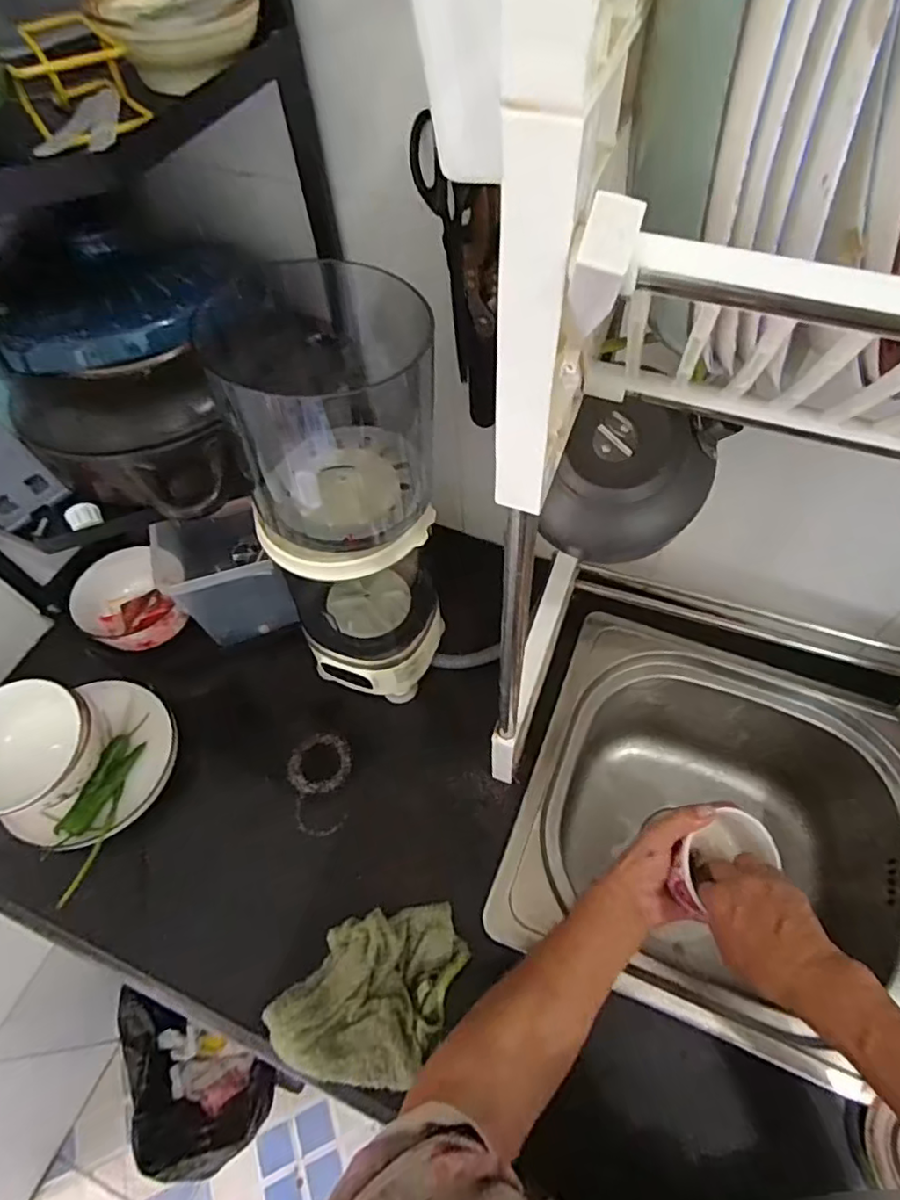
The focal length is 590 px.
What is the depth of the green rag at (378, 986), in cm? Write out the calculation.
Opposite edges: (262, 1012), (445, 1012)
True size ≈ 15.5 cm
Size in the image = 445 - 262 = 183 px
Depth = focal length * true size / size in the image = 590 * 15.5 / 183 = 50.0 cm
